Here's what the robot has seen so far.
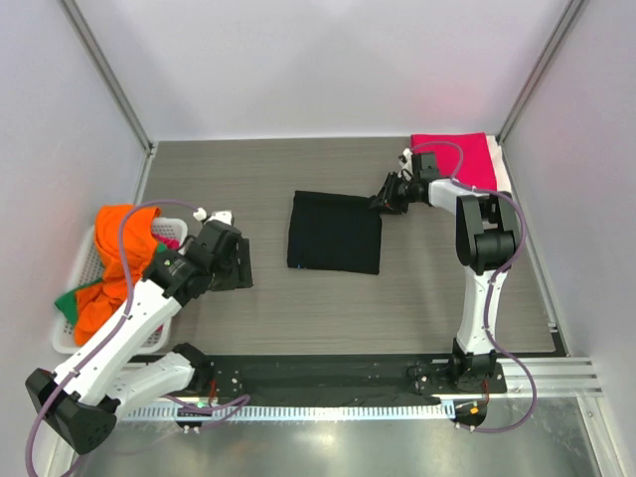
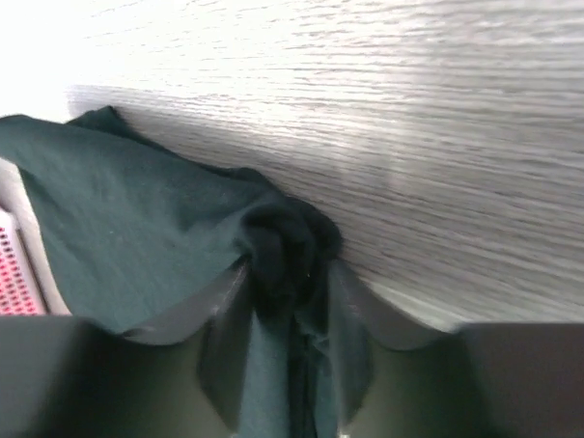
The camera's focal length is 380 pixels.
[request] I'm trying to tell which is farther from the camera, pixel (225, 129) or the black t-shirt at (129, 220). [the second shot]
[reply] Farther: the black t-shirt at (129, 220)
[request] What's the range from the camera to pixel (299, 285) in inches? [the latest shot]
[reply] That's 5.6 inches.
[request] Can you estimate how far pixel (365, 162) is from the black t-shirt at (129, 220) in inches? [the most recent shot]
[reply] I get 5.4 inches.
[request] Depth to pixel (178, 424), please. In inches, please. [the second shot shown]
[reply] 2.6 inches, roughly.
